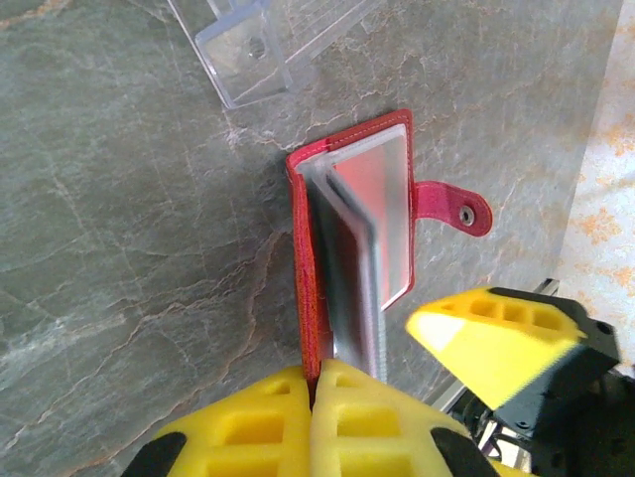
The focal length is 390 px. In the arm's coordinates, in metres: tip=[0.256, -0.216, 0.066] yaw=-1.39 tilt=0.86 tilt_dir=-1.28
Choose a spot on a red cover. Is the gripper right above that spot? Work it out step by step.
Red cover: pixel (440, 201)
Where the gripper would land: (191, 308)
Error right in the image ≈ 0.127 m
Error up in the image ≈ 0.012 m
Image right, in the arm's axes = (cos(yaw), sin(yaw)) = (cos(-1.39), sin(-1.39)) = (0.180, -0.984)
Image up, in the arm's axes = (-sin(yaw), cos(yaw)) = (0.984, 0.180)
Move = error right * image right + error up * image up = 0.127 * (0.180, -0.984) + 0.012 * (0.984, 0.180) = (0.035, -0.123) m
Goal = tip + move = (0.256, -0.216) + (0.035, -0.123) = (0.291, -0.339) m
Length of the move = sqrt(0.035^2 + (-0.123)^2) = 0.128 m
Lined up (within 0.02 m)? 0.128 >= 0.02, so no
